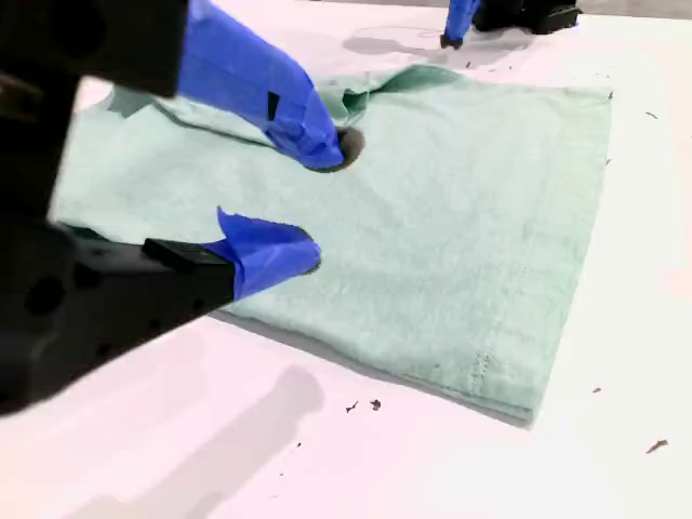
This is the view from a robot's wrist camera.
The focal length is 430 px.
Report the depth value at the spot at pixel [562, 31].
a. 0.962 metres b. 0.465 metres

b. 0.465 metres

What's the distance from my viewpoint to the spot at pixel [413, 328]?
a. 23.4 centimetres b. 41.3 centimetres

a. 23.4 centimetres

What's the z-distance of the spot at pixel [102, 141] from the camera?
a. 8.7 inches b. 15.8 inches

b. 15.8 inches

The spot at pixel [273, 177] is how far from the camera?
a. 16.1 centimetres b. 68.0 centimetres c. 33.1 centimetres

c. 33.1 centimetres

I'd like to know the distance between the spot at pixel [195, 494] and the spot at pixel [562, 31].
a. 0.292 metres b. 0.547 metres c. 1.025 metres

b. 0.547 metres

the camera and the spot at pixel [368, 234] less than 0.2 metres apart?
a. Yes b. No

b. No

